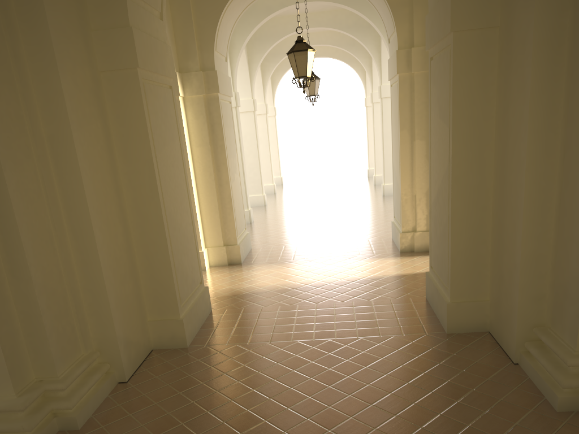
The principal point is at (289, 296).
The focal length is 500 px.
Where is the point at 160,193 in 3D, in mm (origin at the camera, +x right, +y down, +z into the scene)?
(-1642, -1308, 6321)

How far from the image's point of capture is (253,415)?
5044 millimetres

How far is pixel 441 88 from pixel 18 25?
4.71 meters

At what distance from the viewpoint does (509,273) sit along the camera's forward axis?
5.53 meters

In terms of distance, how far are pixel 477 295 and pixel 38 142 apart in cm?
537

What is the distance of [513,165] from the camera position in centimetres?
522

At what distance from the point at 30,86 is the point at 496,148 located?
504cm

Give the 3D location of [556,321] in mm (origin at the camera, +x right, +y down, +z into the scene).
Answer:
(2719, 264, 5050)

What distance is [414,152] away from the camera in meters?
10.1

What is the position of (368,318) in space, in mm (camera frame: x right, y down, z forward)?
(1167, 330, 7275)

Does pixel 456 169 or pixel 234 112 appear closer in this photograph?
pixel 456 169

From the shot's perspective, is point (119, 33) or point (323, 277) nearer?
point (119, 33)

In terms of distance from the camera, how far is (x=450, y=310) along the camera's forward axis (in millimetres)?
6402

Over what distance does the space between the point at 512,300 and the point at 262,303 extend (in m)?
4.09

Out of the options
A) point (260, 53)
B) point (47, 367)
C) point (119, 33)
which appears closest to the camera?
point (47, 367)

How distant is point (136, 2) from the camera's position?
5.92 meters

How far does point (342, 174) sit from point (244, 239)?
62.5ft

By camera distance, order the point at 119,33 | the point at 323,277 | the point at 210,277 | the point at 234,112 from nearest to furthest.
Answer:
the point at 119,33, the point at 323,277, the point at 210,277, the point at 234,112

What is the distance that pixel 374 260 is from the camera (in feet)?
33.8

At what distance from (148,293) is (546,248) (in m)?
4.84

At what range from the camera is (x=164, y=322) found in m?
6.76

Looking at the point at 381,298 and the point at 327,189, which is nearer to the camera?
the point at 381,298

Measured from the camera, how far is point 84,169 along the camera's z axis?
5315mm
